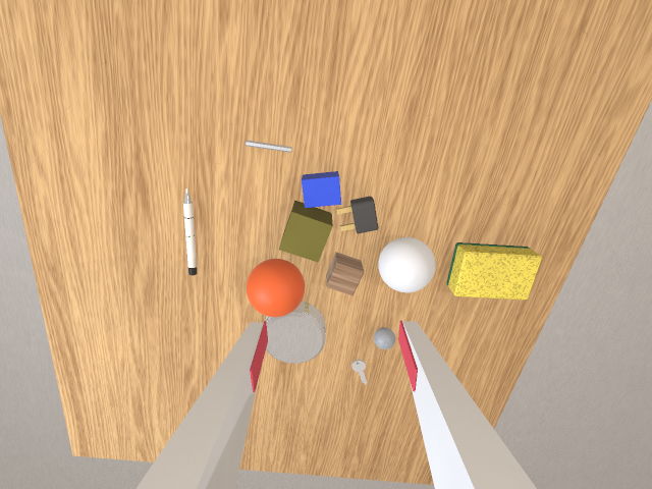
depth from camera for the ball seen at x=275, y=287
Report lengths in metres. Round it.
Roughly 0.38 m.
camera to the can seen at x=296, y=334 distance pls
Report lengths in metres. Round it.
Roughly 0.44 m.
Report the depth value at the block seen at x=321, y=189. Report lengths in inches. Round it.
Roughly 15 in.
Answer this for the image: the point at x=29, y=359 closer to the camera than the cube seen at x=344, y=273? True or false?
False.
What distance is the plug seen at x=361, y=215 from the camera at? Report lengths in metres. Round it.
Roughly 0.39 m.
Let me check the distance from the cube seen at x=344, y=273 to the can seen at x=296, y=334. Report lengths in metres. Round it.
Roughly 0.11 m.
